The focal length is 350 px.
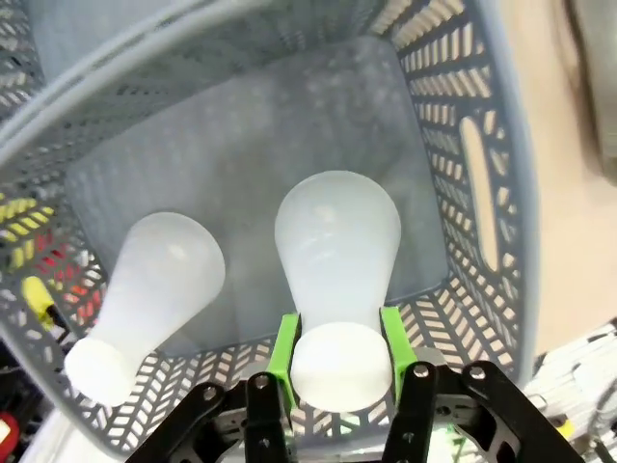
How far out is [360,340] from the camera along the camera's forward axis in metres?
0.117

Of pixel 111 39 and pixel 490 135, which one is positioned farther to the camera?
pixel 111 39

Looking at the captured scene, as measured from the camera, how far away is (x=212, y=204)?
0.818ft

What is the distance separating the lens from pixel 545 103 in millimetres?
213

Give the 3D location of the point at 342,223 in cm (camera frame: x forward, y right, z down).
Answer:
(18.1, 1.7, -0.7)

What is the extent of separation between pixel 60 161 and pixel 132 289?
0.119 metres

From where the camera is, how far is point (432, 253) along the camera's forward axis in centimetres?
26.3

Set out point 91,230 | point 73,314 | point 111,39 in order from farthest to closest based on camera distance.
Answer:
point 91,230, point 73,314, point 111,39

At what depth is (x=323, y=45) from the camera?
0.204 m

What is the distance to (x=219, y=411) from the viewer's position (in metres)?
0.099

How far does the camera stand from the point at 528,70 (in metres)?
0.204

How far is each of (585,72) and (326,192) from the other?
9.38 inches

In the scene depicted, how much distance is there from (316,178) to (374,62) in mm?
87

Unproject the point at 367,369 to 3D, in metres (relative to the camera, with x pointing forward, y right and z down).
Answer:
(0.114, 0.020, 0.046)

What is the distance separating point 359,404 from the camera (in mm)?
119

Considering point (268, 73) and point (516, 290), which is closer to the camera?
point (516, 290)

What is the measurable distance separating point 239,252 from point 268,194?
0.052 m

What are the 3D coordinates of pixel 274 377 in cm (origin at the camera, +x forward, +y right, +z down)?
(11.0, -1.2, 4.7)

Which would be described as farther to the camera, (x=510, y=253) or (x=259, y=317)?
(x=259, y=317)

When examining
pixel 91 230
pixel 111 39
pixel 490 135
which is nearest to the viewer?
pixel 490 135

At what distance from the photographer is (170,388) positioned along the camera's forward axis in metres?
0.269

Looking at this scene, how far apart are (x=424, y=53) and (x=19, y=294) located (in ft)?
0.984

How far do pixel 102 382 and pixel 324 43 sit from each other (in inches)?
9.23
